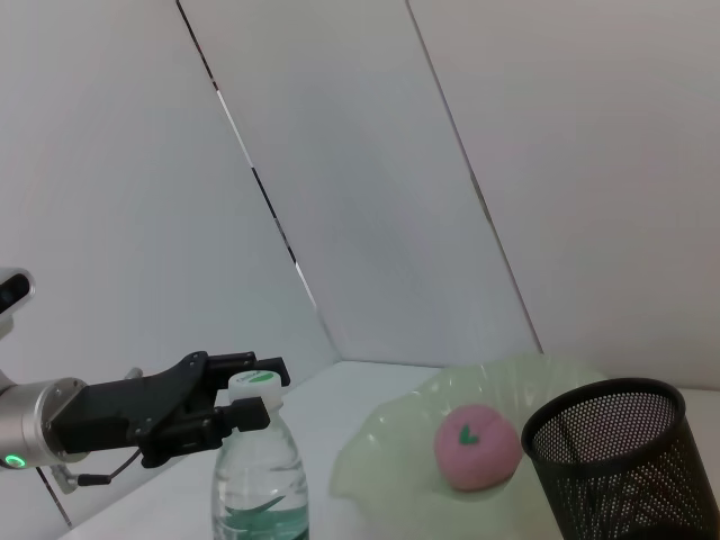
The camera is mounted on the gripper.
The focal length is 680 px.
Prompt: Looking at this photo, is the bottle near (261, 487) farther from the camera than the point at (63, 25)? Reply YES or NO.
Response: NO

